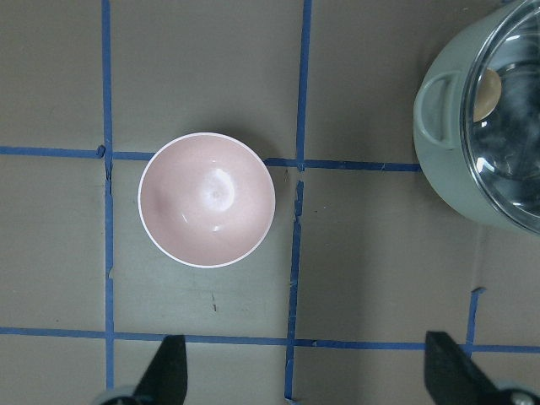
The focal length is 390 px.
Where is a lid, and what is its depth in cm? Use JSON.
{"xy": [501, 101], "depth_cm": 44.6}
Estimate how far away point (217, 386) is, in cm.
52.7
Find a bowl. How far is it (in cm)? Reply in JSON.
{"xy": [207, 194], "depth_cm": 48.8}
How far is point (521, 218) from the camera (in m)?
0.37
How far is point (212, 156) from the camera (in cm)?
47.3
